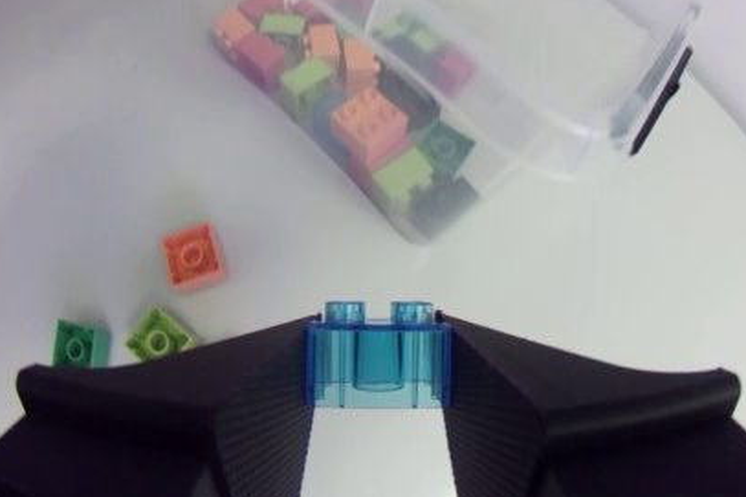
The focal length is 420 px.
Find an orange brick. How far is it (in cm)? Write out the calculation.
Location: (367, 123)
Endpoints: (348, 100), (389, 145)
Size in the image = √((389 − 348)² + (145 − 100)²) = 61 px
Actual size ≈ 2.9 cm
Depth = focal length × actual size ÷ size in the image = 420 × 2.9 ÷ 61 = 20.0 cm
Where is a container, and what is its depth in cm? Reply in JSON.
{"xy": [460, 35], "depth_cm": 9.2}
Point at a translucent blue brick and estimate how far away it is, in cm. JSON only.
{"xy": [378, 358], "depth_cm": 8.7}
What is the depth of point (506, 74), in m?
0.09
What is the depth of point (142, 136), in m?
0.26
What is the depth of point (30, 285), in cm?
21.1
